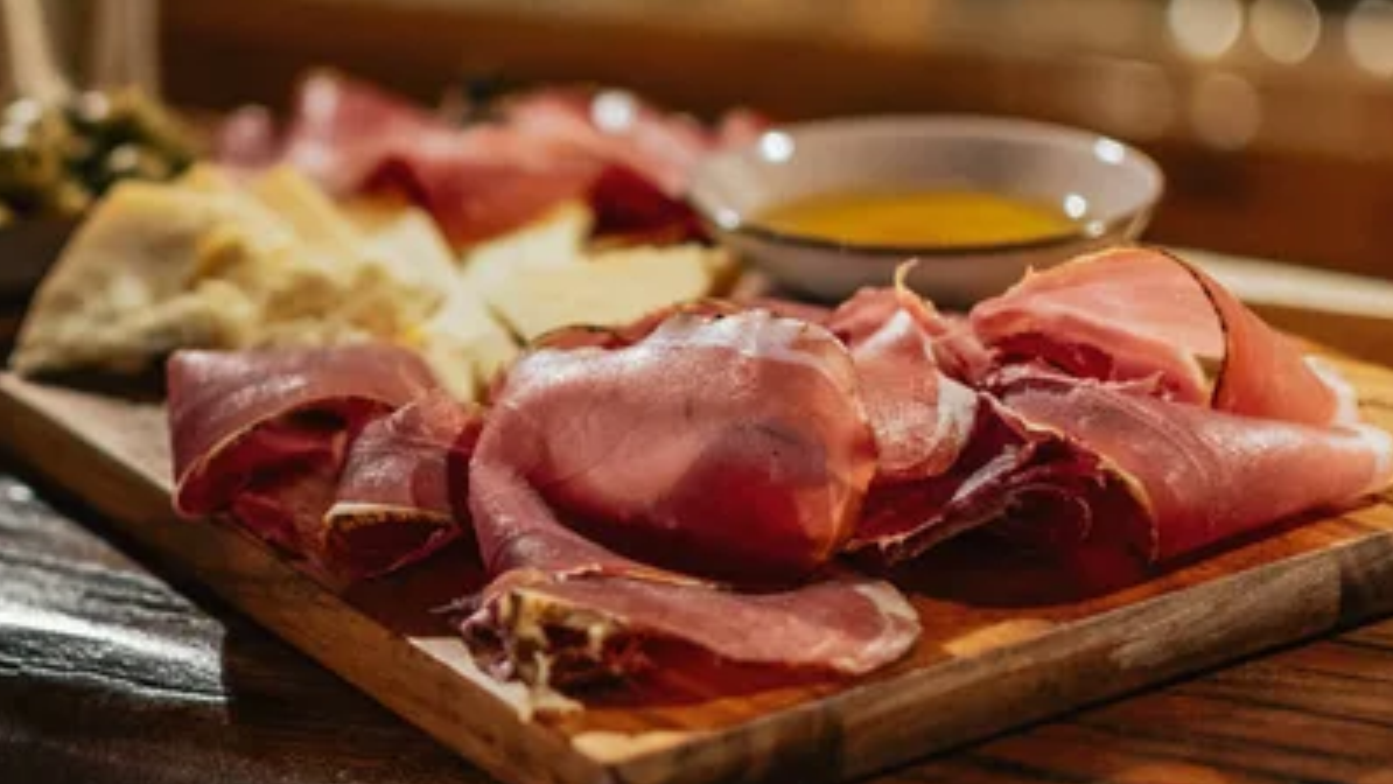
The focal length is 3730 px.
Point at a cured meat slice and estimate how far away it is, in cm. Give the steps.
Position in the image: (677, 505)
Endpoints: (477, 530), (869, 474)
Apparent size = sqrt((869 - 477)^2 + (530 - 474)^2) = 396 px
Physical size: about 7.7 cm
Depth = focal length * physical size / apparent size = 3730 * 7.7 / 396 = 72.5 cm
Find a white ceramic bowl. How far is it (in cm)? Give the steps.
Position in the image: (925, 166)
Endpoints: (694, 204), (1163, 187)
Apparent size = sqrt((1163 - 694)^2 + (204 - 187)^2) = 469 px
Physical size: about 11.6 cm
Depth = focal length * physical size / apparent size = 3730 * 11.6 / 469 = 92.3 cm
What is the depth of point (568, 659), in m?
0.700
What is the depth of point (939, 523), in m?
0.734
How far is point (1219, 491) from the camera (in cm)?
74.2
